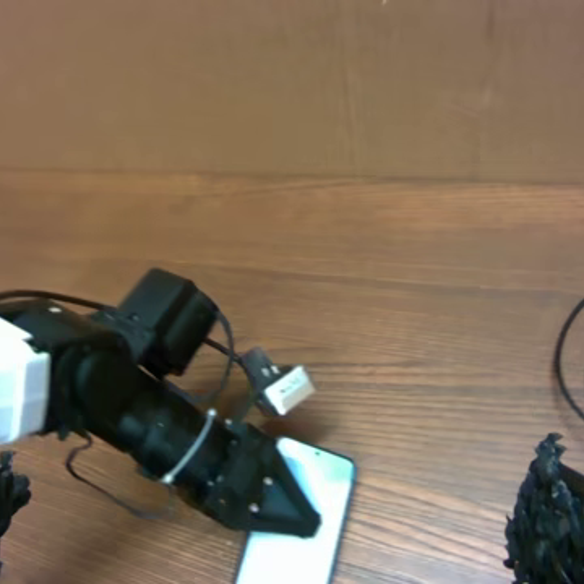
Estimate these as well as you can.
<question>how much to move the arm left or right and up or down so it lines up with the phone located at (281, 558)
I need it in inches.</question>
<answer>0.4 inches to the right and 11.7 inches down.</answer>
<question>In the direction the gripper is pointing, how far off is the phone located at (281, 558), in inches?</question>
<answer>8.6 inches.</answer>
